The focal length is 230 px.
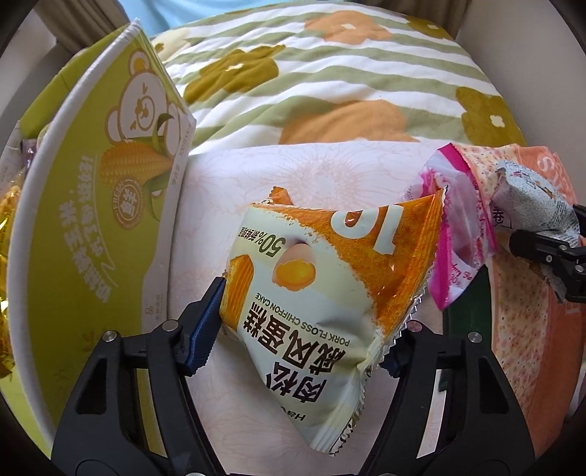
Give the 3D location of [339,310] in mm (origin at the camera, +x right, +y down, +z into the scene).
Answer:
(16, 29, 72)

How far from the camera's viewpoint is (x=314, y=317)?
0.242ft

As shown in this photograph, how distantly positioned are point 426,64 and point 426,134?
0.299 meters

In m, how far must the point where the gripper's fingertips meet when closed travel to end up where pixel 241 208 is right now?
0.070

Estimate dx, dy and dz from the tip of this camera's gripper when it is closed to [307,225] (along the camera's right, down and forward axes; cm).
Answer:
(0.6, -3.5, -3.9)

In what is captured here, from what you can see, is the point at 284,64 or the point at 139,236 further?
the point at 284,64

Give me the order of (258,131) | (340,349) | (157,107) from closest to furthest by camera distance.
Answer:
(340,349) → (157,107) → (258,131)

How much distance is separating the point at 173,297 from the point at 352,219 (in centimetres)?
13.6

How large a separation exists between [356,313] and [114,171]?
0.126 meters

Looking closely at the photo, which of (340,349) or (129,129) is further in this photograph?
(129,129)

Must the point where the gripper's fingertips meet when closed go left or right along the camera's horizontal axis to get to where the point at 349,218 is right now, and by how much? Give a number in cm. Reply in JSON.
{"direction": "right", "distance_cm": 2.2}

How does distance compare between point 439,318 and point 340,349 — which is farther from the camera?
point 439,318

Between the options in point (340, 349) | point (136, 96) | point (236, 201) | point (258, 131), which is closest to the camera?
point (340, 349)

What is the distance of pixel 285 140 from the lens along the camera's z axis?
0.392 m

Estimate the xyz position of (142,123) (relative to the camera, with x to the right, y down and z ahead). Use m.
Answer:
(-0.090, -0.061, 0.102)

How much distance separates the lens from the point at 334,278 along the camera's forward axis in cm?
7.7

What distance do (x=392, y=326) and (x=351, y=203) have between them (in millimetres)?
104

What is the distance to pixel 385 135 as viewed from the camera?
0.402 meters

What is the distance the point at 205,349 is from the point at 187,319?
15 millimetres

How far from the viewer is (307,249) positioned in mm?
87

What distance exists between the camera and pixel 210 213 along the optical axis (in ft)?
0.542

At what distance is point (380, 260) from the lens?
73 mm

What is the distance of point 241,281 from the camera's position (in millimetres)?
96

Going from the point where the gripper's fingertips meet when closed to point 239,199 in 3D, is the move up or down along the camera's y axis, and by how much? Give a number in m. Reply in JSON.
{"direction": "up", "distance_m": 0.055}

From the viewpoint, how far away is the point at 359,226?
0.263 ft

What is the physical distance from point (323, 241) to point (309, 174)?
0.096m

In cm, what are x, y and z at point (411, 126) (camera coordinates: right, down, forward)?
(24.7, -20.8, 39.1)
